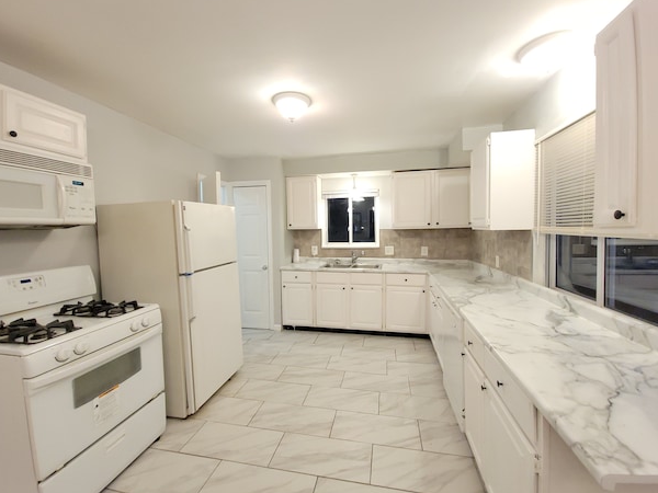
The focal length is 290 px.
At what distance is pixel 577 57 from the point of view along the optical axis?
5.50 ft

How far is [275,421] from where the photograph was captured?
7.34 ft

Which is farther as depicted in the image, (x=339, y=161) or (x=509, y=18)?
(x=339, y=161)

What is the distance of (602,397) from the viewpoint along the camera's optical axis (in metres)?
0.97

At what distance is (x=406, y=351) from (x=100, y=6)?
3654 mm

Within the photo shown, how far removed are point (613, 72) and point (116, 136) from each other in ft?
10.1

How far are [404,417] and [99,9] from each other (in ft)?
9.91

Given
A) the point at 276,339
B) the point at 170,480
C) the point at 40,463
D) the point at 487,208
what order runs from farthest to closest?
1. the point at 276,339
2. the point at 487,208
3. the point at 170,480
4. the point at 40,463

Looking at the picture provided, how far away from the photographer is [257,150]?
3763 mm

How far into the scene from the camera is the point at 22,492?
4.47 ft

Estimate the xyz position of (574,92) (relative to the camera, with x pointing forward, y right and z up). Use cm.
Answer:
(172, 146, 92)

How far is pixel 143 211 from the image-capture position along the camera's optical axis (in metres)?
2.18

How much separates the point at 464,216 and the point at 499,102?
60.8 inches

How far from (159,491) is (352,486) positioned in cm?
109

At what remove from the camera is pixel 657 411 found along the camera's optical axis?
0.90 meters

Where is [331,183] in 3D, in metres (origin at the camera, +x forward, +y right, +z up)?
(4.27, 0.04, 0.93)

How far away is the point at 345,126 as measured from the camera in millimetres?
2909

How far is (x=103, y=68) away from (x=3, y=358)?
1.68 metres

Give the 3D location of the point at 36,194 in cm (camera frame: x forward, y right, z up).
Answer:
(160, -163, 29)

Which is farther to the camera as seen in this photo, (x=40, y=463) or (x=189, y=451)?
(x=189, y=451)

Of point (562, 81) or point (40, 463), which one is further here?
point (562, 81)

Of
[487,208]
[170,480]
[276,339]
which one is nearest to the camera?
[170,480]

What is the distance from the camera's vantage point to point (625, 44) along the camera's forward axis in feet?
2.92
